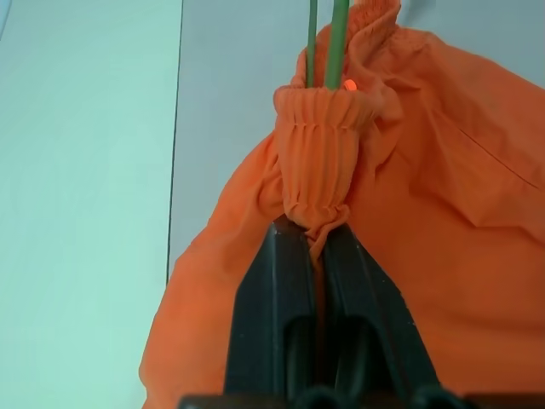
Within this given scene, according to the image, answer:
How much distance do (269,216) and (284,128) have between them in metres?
0.032

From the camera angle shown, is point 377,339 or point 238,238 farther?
point 238,238

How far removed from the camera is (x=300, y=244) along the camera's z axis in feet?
0.237

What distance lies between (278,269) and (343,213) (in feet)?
0.069

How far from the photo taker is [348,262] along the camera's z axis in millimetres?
70

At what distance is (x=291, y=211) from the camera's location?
7.8 centimetres

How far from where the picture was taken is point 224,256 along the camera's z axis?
0.339 ft

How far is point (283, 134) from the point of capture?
0.079 m

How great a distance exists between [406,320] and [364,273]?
0.011 metres

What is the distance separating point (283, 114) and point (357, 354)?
0.175ft

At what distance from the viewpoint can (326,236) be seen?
0.075 m

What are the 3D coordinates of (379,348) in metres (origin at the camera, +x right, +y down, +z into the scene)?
(0.019, 0.026, 0.061)

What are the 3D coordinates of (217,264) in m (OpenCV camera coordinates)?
(-0.017, 0.018, 0.103)

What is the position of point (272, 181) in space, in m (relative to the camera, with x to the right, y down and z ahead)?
(0.000, -0.007, 0.104)

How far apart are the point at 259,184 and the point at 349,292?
5.2cm

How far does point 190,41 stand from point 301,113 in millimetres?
380

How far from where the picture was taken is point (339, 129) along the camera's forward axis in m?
0.075

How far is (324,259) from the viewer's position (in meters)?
0.073

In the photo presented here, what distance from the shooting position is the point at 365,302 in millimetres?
64
